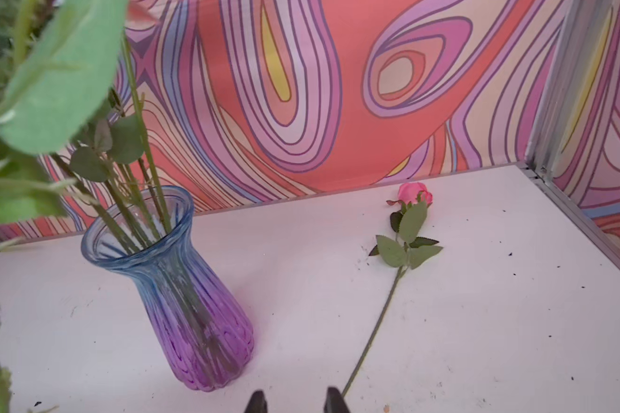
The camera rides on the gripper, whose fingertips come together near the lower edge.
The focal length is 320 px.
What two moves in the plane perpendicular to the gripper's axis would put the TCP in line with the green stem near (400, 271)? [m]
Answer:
right: 0.163 and down: 0.173
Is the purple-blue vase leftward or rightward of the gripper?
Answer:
left
